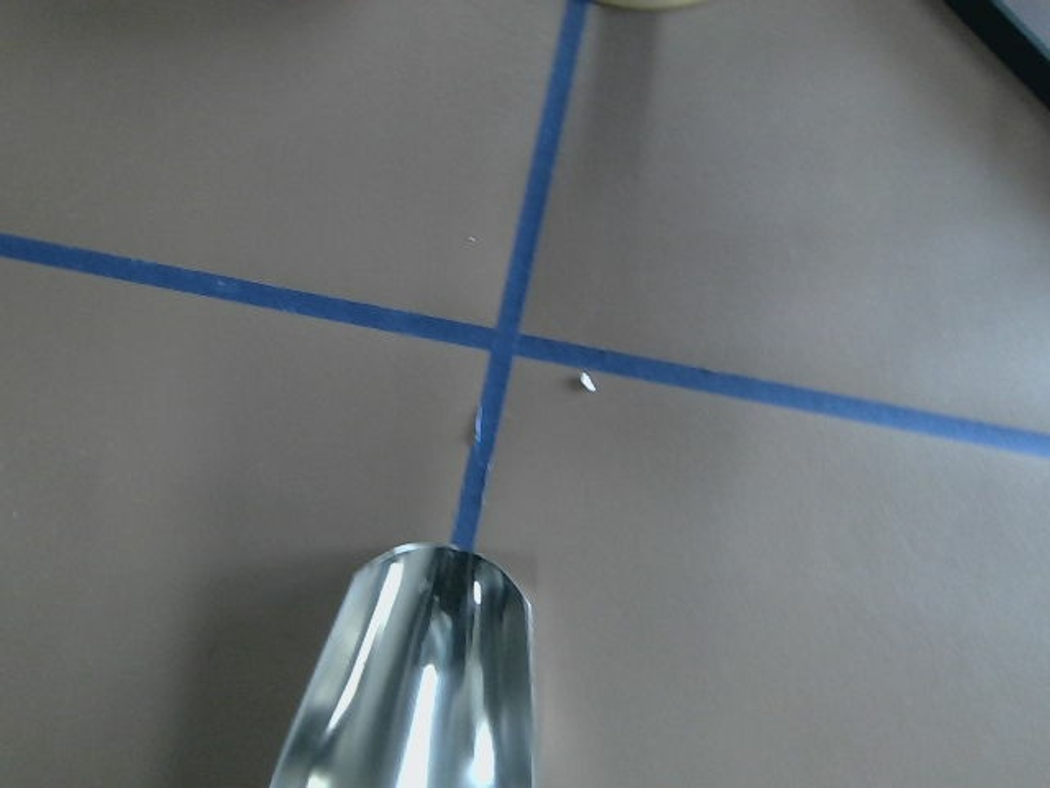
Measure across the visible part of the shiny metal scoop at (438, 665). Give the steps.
True span ≈ 8.3 cm
Edges: (317, 665), (530, 665)
Span in the image = 530 - 317 = 213 px
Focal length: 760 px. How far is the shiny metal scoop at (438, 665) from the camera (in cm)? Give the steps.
Depth = focal length * true span / span in the image = 760 * 8.3 / 213 = 29.6 cm
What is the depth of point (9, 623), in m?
0.310
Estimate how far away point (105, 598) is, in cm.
31.1
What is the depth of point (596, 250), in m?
0.326
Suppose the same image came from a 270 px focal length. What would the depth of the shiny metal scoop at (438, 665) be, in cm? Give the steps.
Depth = focal length * true span / span in the image = 270 * 8.3 / 213 = 10.5 cm
